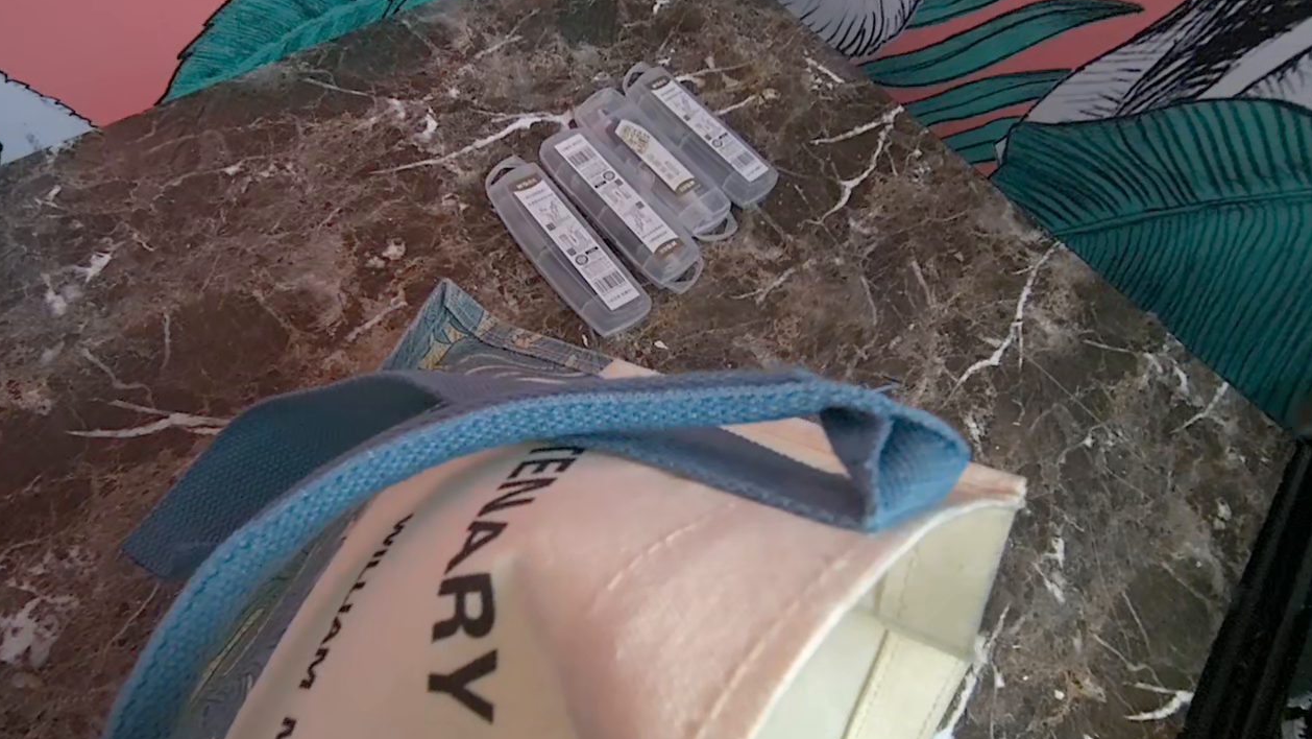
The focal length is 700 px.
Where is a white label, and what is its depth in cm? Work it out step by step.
Pixel: (682, 104)
Edge pixels: (661, 85), (762, 176)
Size in the image = sqrt((762 - 661)^2 + (176 - 85)^2) = 136 px
Actual size ≈ 10.5 cm
Depth = focal length * actual size / size in the image = 700 * 10.5 / 136 = 54.0 cm
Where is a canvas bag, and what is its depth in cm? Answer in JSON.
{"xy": [536, 635], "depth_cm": 10.0}
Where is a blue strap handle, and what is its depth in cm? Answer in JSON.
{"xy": [654, 418], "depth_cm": 11.2}
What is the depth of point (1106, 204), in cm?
60.5
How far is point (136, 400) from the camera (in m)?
0.369
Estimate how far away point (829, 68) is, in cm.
64.4
